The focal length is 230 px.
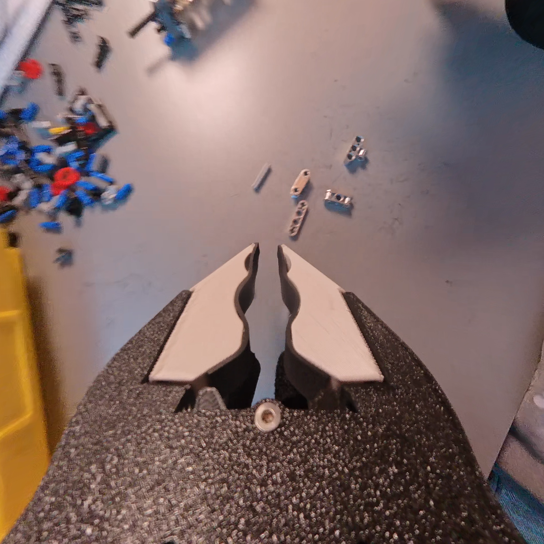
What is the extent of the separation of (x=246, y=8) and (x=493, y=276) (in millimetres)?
312

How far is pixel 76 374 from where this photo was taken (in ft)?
0.626

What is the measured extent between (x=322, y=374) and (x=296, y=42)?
26.4 centimetres

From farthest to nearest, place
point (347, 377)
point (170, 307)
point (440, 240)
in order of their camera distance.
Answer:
point (440, 240)
point (170, 307)
point (347, 377)

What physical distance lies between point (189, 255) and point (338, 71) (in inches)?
8.03

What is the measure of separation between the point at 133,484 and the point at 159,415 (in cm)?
1.4

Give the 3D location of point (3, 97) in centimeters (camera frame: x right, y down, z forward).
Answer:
(-23.4, -15.2, 19.9)

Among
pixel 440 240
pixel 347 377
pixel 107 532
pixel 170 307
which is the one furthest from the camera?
pixel 440 240

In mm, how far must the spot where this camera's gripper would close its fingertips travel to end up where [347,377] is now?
101

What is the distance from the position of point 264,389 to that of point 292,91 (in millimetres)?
254

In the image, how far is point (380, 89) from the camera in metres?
0.196

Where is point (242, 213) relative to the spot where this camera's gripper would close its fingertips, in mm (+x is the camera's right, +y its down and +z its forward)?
(-25, -35, 42)

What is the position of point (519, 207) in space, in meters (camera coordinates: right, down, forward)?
(0.206, -0.053, 0.190)

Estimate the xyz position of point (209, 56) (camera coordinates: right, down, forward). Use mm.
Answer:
(-55, -187, 198)

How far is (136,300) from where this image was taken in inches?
7.59

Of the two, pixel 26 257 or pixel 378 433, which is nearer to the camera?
pixel 378 433

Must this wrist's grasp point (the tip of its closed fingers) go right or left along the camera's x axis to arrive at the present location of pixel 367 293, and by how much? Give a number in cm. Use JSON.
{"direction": "right", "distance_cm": 8.0}

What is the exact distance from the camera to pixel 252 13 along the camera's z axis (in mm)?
199

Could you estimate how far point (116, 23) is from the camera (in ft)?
0.656

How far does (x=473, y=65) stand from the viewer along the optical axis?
0.195 metres

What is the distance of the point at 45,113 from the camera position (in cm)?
19.8

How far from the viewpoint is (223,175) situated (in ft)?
0.641

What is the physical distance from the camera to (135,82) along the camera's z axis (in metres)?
0.198

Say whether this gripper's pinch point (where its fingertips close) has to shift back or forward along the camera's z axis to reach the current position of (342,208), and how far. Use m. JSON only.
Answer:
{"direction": "forward", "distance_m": 0.041}

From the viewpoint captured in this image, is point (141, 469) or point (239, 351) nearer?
point (141, 469)

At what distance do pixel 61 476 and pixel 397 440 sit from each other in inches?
2.69

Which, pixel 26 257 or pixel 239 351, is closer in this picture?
pixel 239 351
